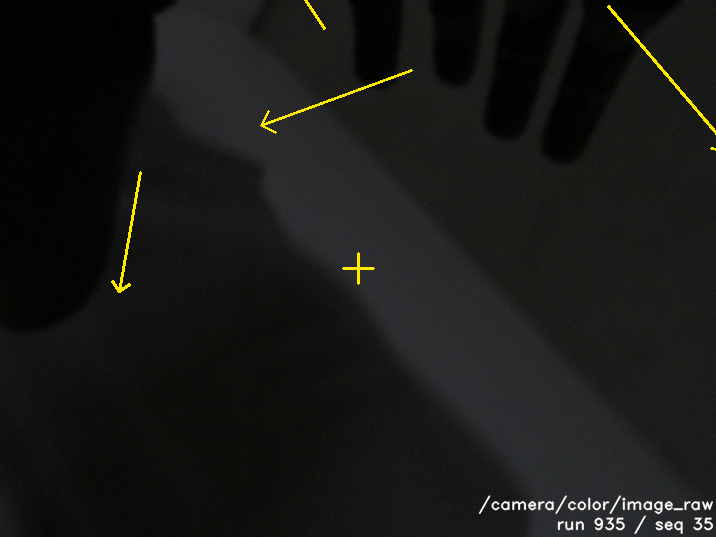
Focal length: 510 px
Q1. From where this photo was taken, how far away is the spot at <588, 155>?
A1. 23.7 in

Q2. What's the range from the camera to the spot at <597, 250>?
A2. 23.6 in

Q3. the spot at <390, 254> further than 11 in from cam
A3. yes

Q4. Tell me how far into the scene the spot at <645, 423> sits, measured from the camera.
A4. 22.7 in

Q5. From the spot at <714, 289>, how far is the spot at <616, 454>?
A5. 8.0 in

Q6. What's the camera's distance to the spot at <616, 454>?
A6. 19.9 in

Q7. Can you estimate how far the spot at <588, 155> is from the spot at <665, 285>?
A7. 6.7 in

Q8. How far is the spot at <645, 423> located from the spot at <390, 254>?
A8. 13.7 in

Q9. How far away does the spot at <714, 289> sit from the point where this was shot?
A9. 21.2 in

